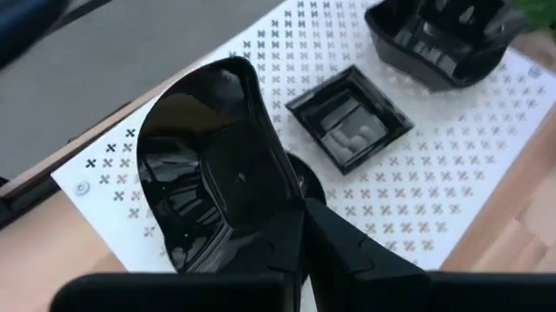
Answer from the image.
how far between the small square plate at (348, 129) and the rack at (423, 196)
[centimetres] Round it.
7 centimetres

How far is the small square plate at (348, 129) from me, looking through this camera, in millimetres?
208 millimetres

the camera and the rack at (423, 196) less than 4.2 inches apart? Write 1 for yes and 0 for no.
0

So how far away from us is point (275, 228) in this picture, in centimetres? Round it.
8 centimetres

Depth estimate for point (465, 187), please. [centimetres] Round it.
20 centimetres

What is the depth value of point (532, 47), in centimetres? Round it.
43 centimetres

